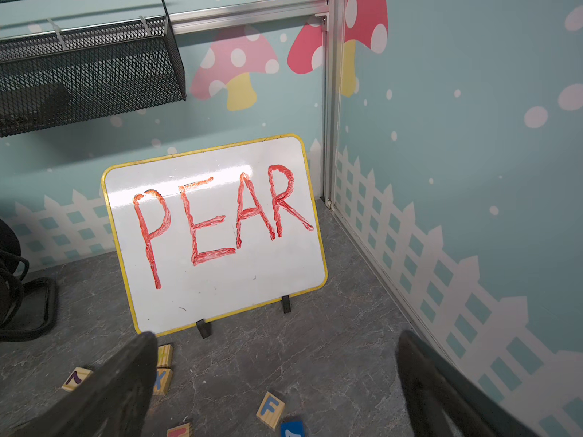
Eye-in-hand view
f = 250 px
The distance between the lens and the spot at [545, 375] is 299 mm.
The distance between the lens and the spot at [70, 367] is 404 mm.
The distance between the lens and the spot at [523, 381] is 326 mm.
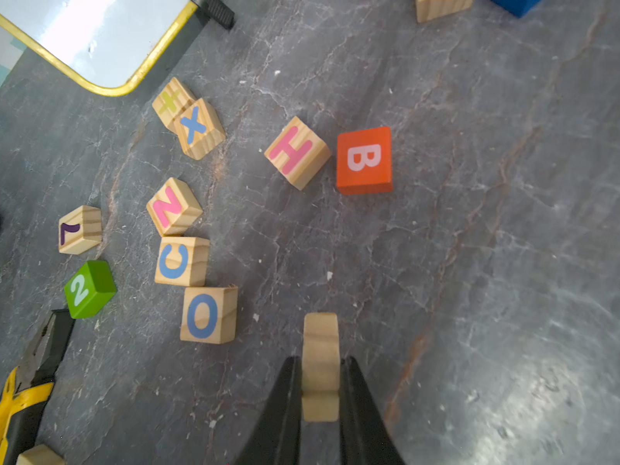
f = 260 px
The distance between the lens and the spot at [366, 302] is 140 mm.
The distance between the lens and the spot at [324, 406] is 84 mm.
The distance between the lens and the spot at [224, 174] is 190 mm.
